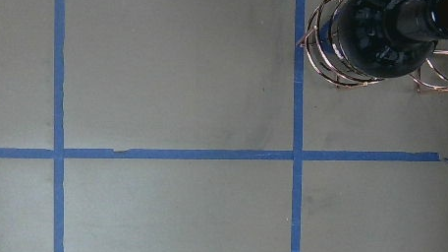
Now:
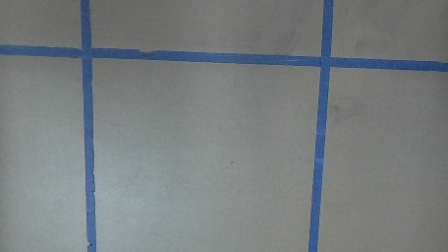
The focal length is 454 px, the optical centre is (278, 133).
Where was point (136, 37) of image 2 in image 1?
[109, 137]
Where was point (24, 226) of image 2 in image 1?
out of view
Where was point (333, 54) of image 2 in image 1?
[304, 148]
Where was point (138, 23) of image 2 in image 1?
[111, 123]
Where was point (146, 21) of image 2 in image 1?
[120, 121]
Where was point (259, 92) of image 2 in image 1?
[234, 186]
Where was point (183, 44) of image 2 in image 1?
[157, 142]
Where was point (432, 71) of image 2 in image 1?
[399, 161]
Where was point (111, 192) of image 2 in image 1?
out of view
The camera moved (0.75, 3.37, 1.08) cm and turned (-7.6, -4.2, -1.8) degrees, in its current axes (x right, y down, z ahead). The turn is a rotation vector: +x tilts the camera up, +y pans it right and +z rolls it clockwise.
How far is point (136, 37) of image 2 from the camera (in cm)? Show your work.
Same point in image 1: (109, 137)
Lens distortion: small
Without the rotation = (109, 137) rotated by (7.6, 4.2, 1.8) degrees = (146, 72)
Shift in y = 72 - 37 = 35 px
Pixels from centre = 72 - 133 = -61 px
Depth = (focal length · move down - pixels from centre · move ahead) / shift = (454 · 3.37 - (-61) · 1.08) / 35 = (1529.98 - (-65.88)) / 35 = 1595.86 / 35 = 45.6 cm
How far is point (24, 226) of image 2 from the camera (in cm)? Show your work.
Same point in image 1: out of view, so can't triangulate
Estimated depth ≈ 49.8 cm
